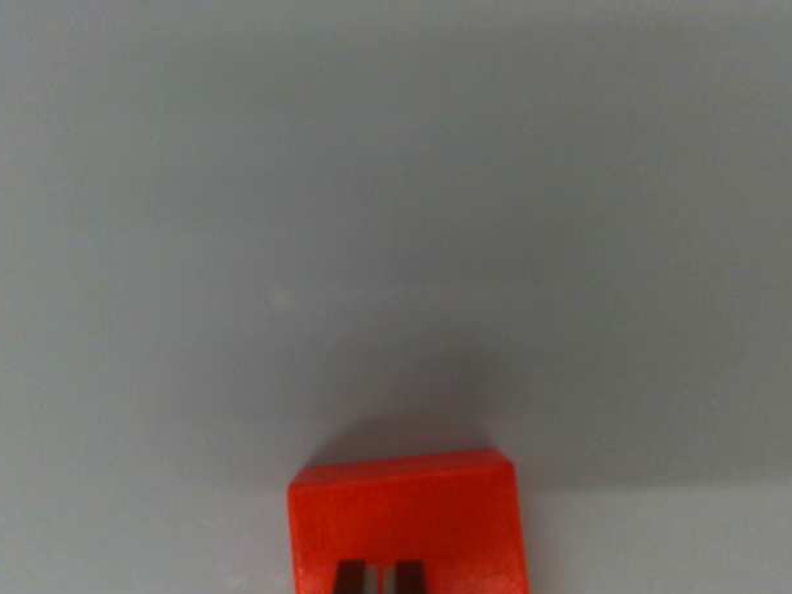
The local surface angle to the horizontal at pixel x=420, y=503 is 3°.
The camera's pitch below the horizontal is 87°.
